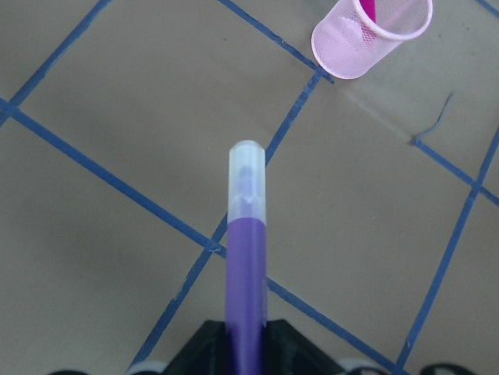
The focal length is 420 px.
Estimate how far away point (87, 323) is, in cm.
38.7
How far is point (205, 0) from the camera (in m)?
0.478
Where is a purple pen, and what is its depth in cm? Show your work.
Pixel: (245, 270)
Endpoints: (226, 273), (266, 273)
Span in pixels = 266 - 226 = 40 px
Actual span ≈ 1.6 cm
Distance from the camera = focal length * actual span / span in pixels = 420 * 1.6 / 40 = 16.8 cm
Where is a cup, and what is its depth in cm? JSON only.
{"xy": [372, 28], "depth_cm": 40.2}
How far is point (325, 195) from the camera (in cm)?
46.4
